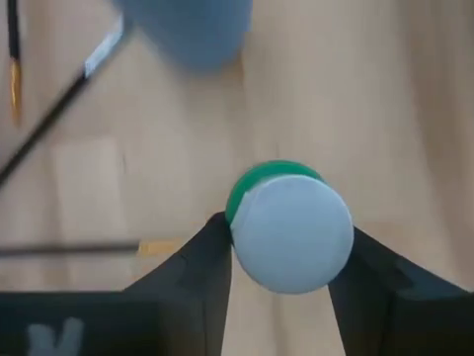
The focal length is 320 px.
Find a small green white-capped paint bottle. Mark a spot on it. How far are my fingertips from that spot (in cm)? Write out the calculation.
Where the fingertips would meet: at (281, 234), depth ~ 10.9 cm
Small green white-capped paint bottle: at (288, 217), depth ~ 7.4 cm
Ahead = object depth - fingertip depth = 7.4 - 10.9 = -3.5 cm
Right of the fingertips ~ -0.2 cm
Down from the fingertips ~ -1.0 cm
Distance = sqrt(ahead**2 + right**2 + down**2) = sqrt((-3.5)**2 + (-0.2)**2 + (-1.0)**2) = 3.6 cm
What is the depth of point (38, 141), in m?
0.21
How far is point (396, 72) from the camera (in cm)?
21.4
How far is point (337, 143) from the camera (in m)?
0.21
